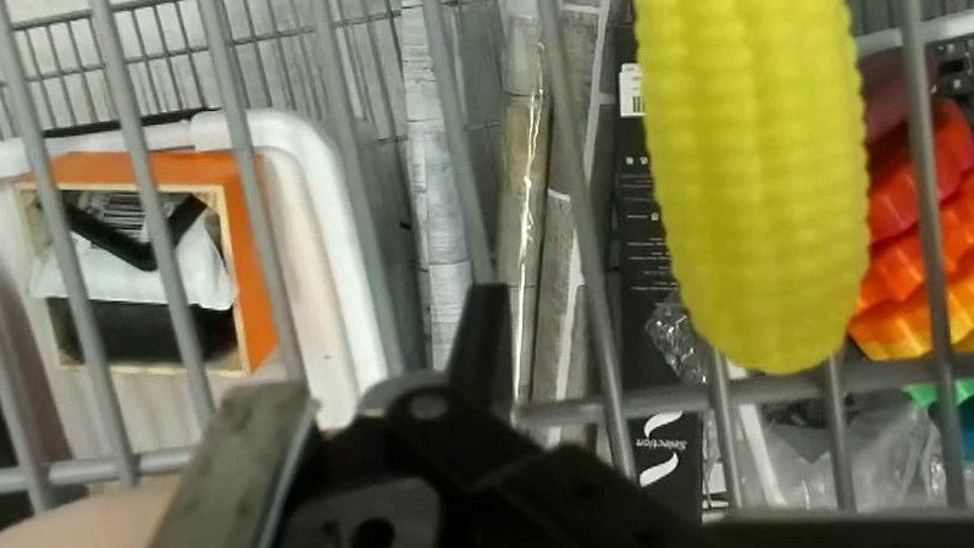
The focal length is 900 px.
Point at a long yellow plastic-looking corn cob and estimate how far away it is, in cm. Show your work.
Position in the image: (753, 108)
Edge pixels: (642, 89), (855, 64)
Span in pixels = √((855 - 642)² + (89 - 64)²) = 214 px
True span ≈ 3.2 cm
Distance = focal length × true span / span in pixels = 900 × 3.2 / 214 = 13.5 cm
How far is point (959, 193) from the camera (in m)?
0.512
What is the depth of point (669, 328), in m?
0.628
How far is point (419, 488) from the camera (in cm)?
11.1
